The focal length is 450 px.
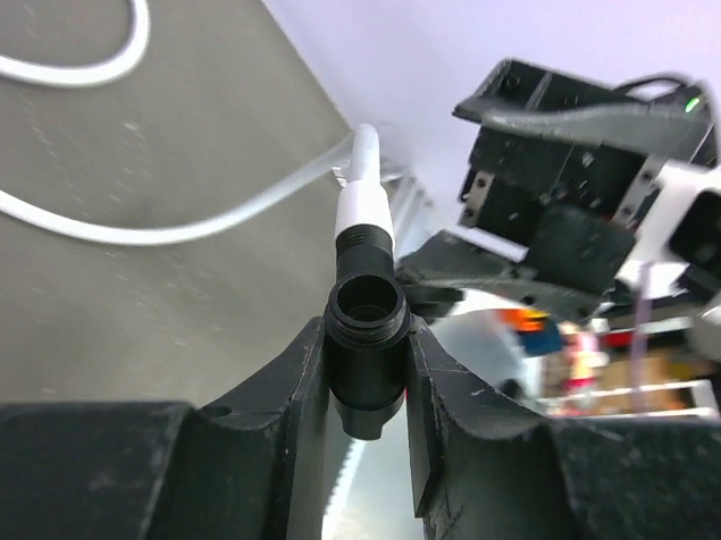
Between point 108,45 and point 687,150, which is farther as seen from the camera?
point 108,45

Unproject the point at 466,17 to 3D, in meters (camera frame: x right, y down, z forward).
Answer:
(0.146, -0.349, 0.607)

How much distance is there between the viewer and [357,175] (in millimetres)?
184

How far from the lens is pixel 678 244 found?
0.812 feet

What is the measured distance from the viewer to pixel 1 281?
0.332 meters

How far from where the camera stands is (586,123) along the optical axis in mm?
192

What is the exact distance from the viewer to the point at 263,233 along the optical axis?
53.7cm

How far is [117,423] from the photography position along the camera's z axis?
35 millimetres

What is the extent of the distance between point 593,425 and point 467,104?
0.561ft

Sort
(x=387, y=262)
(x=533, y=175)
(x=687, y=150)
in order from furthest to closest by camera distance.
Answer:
(x=533, y=175)
(x=687, y=150)
(x=387, y=262)

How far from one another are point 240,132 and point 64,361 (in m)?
0.325

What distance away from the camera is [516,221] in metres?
0.270

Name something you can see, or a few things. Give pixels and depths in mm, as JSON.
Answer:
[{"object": "small black T-shaped connector", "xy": [365, 332], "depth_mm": 121}]

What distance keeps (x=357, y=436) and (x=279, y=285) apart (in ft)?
1.323

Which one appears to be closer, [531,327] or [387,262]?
[387,262]

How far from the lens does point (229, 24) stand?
0.581m

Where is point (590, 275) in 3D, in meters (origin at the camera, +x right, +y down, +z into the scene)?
(0.130, 0.003, 0.248)

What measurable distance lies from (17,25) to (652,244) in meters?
0.528
